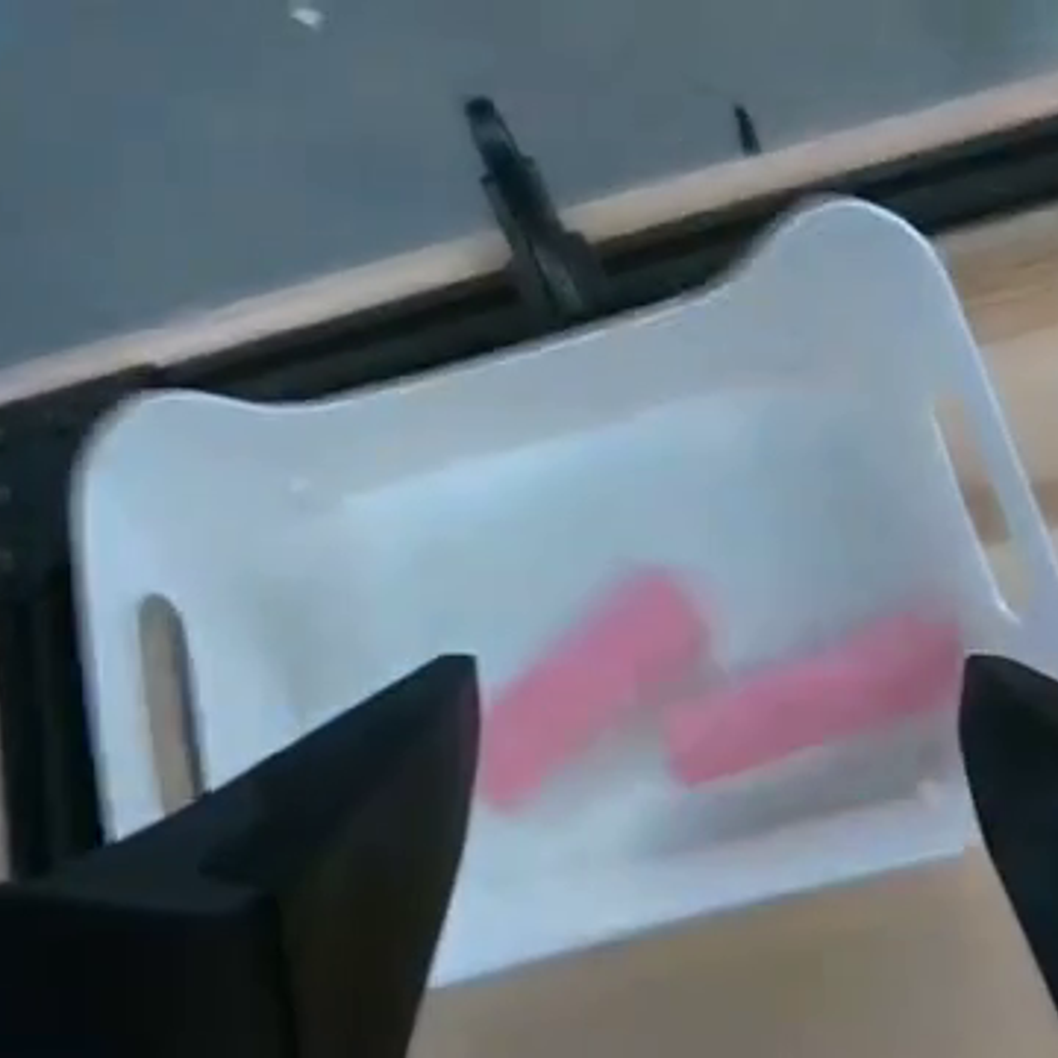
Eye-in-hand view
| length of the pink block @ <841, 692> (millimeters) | 84 |
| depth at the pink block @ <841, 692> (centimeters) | 26.1 |
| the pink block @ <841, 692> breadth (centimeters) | 2.4 |
